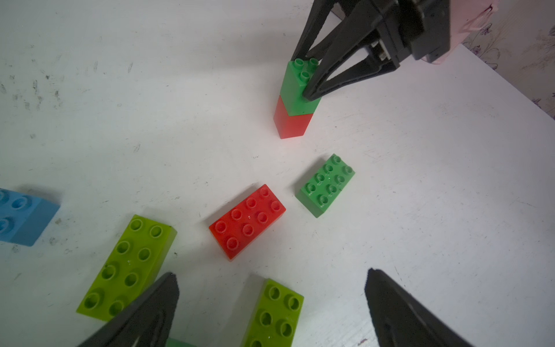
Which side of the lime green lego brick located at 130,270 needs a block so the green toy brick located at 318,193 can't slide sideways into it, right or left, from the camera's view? Right
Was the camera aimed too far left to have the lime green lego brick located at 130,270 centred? No
